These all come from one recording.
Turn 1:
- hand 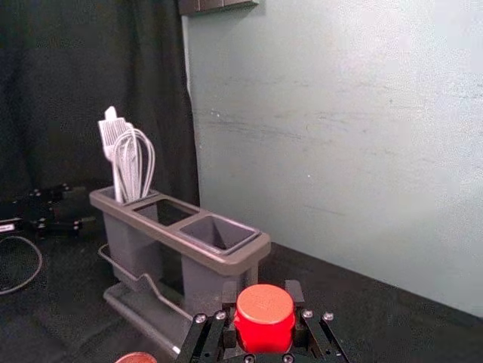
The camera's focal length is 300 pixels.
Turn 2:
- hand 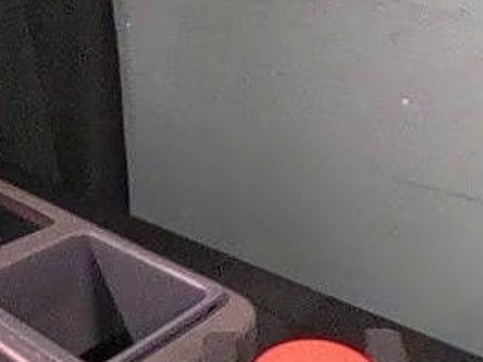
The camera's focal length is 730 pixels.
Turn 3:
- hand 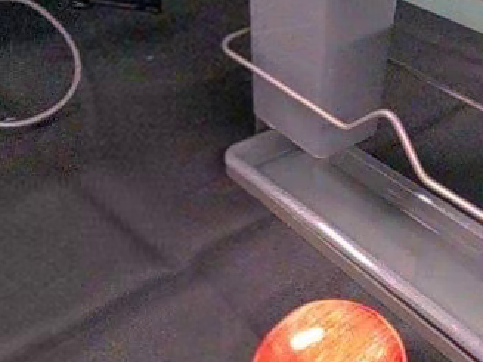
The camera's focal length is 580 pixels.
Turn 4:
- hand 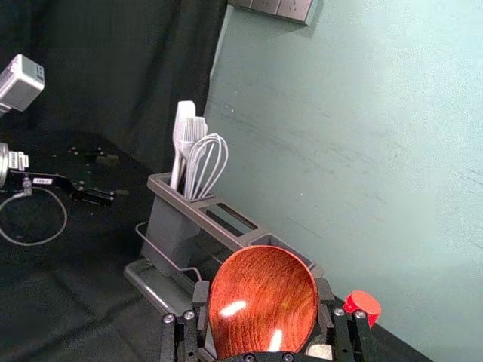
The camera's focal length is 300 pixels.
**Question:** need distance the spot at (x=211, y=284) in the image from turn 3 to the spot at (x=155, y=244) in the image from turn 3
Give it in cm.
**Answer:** 4.4 cm

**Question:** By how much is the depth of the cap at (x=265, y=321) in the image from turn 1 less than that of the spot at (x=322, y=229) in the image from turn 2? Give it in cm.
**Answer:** 76.4 cm

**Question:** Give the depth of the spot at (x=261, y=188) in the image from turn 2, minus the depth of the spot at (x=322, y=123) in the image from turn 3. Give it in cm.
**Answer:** 63.1 cm

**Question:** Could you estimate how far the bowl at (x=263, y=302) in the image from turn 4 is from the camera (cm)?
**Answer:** 16.3 cm

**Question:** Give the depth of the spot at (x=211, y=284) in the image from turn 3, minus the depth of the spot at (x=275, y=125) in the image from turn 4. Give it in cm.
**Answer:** -60.1 cm

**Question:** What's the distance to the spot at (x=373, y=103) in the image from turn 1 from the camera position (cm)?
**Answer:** 66.3 cm

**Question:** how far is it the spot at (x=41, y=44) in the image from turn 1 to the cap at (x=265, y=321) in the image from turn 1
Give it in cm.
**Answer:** 88.1 cm

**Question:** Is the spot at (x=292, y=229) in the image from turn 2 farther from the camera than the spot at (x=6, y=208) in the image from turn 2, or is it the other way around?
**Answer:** the spot at (x=292, y=229) in the image from turn 2

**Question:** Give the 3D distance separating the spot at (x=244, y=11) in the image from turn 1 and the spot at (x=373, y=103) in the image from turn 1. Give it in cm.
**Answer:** 42.0 cm

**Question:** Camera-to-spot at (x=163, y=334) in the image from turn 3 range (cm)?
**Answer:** 26.9 cm

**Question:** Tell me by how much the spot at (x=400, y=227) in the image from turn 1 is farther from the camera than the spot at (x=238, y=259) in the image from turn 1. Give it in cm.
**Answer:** 47.0 cm

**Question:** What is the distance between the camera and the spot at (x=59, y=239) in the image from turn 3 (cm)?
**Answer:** 32.2 cm

